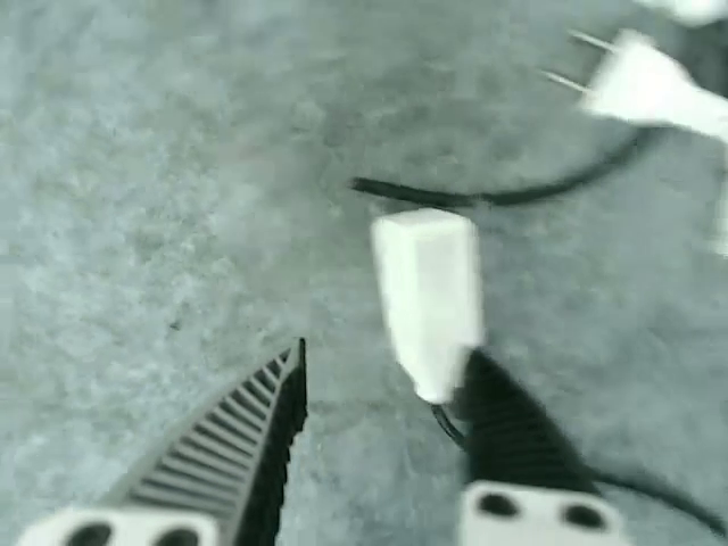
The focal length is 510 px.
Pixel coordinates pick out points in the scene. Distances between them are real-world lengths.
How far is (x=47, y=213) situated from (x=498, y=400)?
0.147 m

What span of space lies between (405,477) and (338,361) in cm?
4.9

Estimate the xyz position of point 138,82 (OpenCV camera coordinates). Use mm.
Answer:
(-67, -57, 155)

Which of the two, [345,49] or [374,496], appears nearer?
[345,49]

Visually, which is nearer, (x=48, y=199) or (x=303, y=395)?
(x=303, y=395)

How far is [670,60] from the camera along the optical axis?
140 mm

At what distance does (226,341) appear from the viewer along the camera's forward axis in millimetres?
171

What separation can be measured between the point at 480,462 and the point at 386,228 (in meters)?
0.082

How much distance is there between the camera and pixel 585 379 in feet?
0.572

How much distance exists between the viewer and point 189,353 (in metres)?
0.172

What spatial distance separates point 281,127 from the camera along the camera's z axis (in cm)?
15.8

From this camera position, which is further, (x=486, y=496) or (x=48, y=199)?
(x=48, y=199)

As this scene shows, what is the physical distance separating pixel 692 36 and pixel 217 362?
18.0cm

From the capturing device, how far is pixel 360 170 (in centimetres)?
16.1

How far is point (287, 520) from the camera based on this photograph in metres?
0.183

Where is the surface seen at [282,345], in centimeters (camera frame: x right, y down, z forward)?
(-2.7, 2.4, 17.2)

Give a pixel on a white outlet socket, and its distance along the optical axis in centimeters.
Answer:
(427, 298), 14.3 centimeters

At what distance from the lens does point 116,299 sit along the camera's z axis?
0.169 meters
